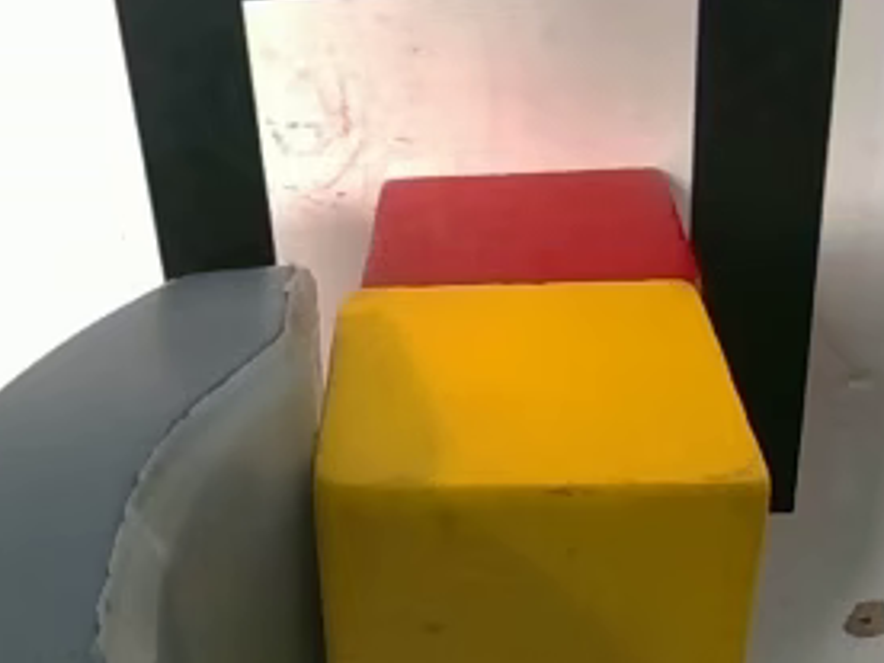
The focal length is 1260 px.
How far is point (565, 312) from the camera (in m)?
0.136
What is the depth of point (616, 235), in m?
0.161
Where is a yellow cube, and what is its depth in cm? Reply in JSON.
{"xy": [542, 530], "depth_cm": 11.4}
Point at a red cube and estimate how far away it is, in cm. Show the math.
Position in the image: (526, 225)
Opposite edges: (372, 230), (683, 226)
Size in the image = √((683 − 372)² + (230 − 226)²) = 311 px
True size ≈ 4.1 cm
Distance = focal length × true size / size in the image = 1260 × 4.1 / 311 = 16.6 cm
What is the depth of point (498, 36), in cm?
17.1
